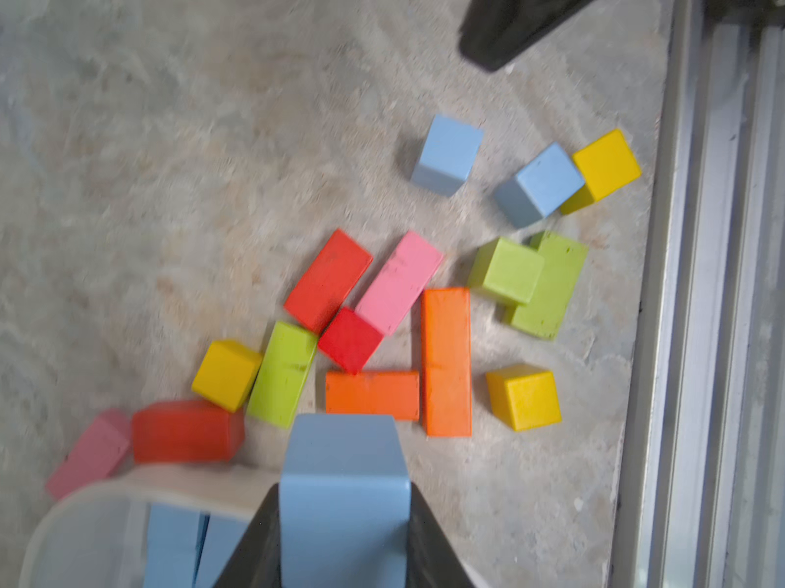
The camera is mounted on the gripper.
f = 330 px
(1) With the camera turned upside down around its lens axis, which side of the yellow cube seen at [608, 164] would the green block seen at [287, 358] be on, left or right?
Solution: right
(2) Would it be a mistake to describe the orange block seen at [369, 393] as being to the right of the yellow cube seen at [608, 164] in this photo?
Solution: yes
